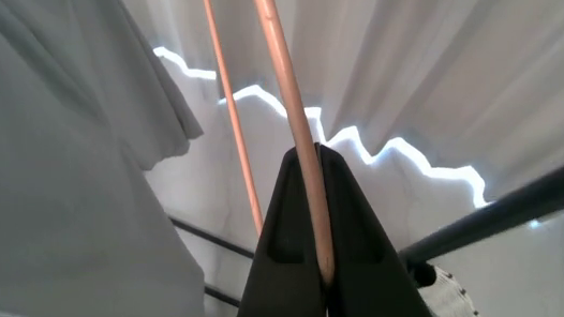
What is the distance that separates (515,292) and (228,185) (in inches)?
39.37

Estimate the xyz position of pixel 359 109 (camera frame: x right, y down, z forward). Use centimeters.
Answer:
(25.0, -15.7, 113.0)

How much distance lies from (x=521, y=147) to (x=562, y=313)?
585 millimetres

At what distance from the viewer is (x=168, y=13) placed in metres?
1.143

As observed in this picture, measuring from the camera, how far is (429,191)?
1.204 m

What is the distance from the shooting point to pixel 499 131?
0.996 meters

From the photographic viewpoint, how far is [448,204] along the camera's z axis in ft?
3.903

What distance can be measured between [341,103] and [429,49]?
1.111ft

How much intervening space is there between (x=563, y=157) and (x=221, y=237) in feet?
3.324

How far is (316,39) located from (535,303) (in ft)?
3.582

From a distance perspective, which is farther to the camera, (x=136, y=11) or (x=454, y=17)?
(x=136, y=11)

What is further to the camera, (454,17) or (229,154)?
(229,154)

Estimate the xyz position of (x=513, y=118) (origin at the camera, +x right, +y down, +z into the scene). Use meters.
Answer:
(0.623, -0.108, 0.935)

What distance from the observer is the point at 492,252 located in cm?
115.5

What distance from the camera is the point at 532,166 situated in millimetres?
1052

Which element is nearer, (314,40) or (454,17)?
(454,17)

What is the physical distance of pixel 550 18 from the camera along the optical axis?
0.693m

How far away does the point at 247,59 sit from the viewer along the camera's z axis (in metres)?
1.196

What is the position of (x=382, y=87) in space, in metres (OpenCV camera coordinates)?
(0.289, -0.205, 1.011)

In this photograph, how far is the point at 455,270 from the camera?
1122 millimetres

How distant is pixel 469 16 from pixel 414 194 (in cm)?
62.4
